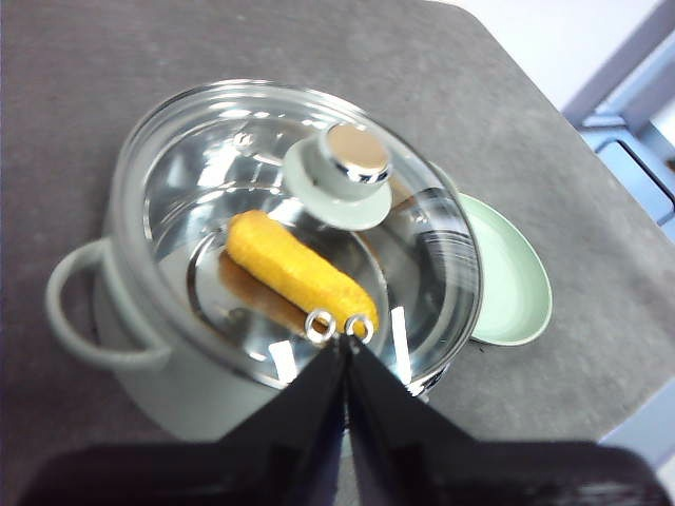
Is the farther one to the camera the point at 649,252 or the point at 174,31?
the point at 649,252

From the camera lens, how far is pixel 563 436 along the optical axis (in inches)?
18.48

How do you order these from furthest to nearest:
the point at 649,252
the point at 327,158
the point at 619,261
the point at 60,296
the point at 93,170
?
1. the point at 649,252
2. the point at 619,261
3. the point at 93,170
4. the point at 60,296
5. the point at 327,158

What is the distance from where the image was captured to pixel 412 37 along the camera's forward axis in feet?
2.82

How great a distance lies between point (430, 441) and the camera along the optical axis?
7.7cm

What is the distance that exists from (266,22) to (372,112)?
0.662 ft

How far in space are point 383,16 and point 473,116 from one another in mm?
259

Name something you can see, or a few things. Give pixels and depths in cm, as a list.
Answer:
- corn (290,268): 34.1 cm

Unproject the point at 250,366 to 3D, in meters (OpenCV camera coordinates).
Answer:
(-0.046, 0.054, 0.230)

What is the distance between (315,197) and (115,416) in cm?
20.3

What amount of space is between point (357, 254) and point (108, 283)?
0.20 meters

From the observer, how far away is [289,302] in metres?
0.35

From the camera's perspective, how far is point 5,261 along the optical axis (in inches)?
13.81

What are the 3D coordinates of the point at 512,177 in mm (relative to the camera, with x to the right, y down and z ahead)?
(248, -113, 713)

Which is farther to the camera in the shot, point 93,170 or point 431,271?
point 93,170

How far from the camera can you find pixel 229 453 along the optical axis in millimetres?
56

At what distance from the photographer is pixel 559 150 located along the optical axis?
834 mm

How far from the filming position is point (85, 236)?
0.39 metres
